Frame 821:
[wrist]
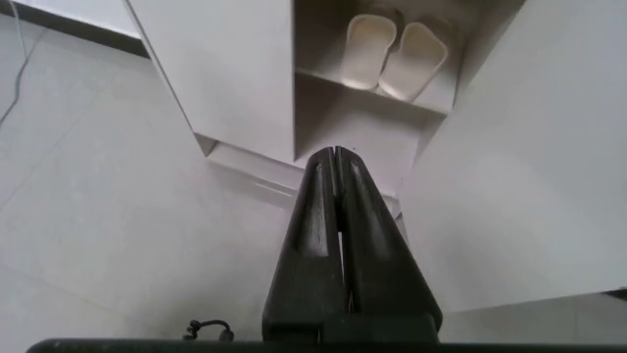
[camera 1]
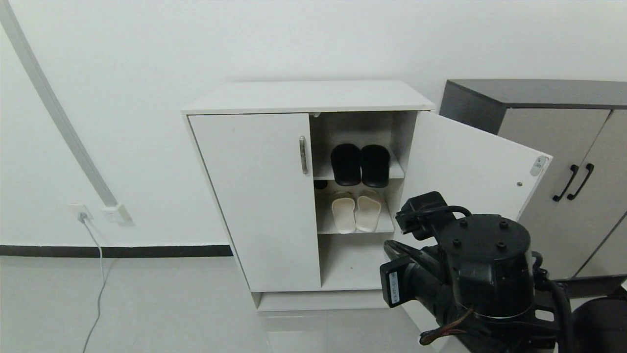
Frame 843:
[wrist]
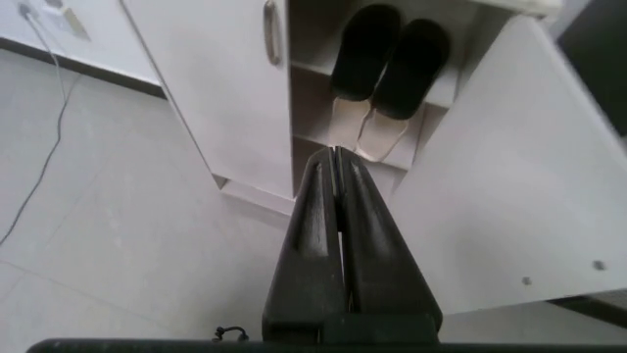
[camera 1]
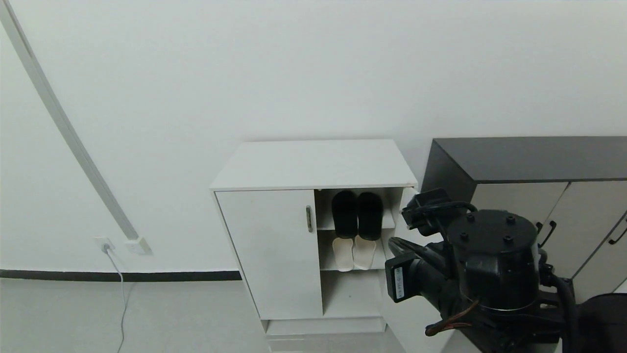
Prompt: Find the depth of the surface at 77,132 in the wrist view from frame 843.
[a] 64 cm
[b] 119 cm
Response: b

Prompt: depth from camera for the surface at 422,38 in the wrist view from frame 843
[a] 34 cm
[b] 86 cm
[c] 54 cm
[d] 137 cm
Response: c

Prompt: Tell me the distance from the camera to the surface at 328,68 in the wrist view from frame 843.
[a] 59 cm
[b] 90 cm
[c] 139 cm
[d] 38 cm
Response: a

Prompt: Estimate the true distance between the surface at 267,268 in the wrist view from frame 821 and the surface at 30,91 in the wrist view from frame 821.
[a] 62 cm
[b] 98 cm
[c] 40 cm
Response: b

